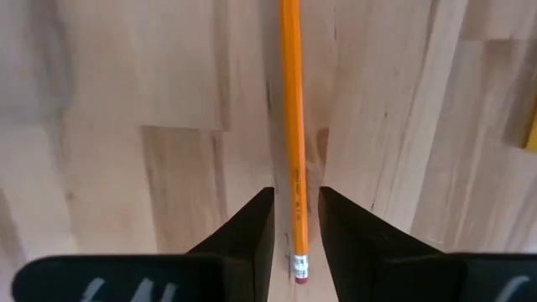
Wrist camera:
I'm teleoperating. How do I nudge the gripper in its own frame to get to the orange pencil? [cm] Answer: Left 0.3 centimeters, then up 4.0 centimeters, then forward 1.5 centimeters
